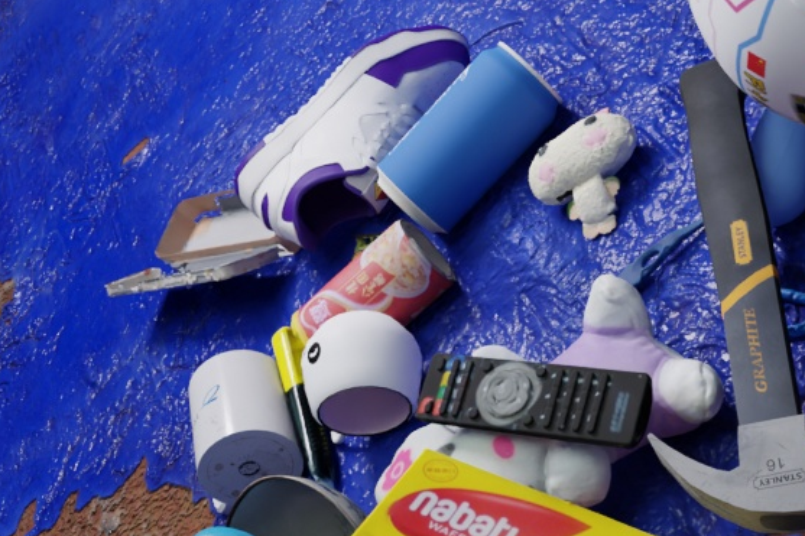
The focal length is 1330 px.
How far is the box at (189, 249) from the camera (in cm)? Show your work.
Opposite edges: (106, 291), (294, 248)
Real span ≈ 18.8 cm
Span in the image = √((294 − 106)² + (291 − 248)²) = 193 px
Distance = focal length × real span ÷ span in the image = 1330 × 18.8 ÷ 193 = 129.6 cm
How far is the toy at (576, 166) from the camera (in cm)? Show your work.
Opposite edges: (590, 114), (590, 239)
Real span ≈ 9.2 cm
Span in the image = 239 − 114 = 125 px
Distance = focal length × real span ÷ span in the image = 1330 × 9.2 ÷ 125 = 97.9 cm
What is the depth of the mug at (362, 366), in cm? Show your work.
Opposite edges: (359, 310), (359, 436)
Real span ≈ 9.5 cm
Span in the image = 436 − 310 = 126 px
Distance = focal length × real span ÷ span in the image = 1330 × 9.5 ÷ 126 = 100.3 cm
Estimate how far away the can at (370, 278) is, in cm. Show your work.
Opposite edges: (300, 338), (424, 230)
Real span ≈ 12.9 cm
Span in the image = √((424 − 300)² + (338 − 230)²) = 164 px
Distance = focal length × real span ÷ span in the image = 1330 × 12.9 ÷ 164 = 104.6 cm
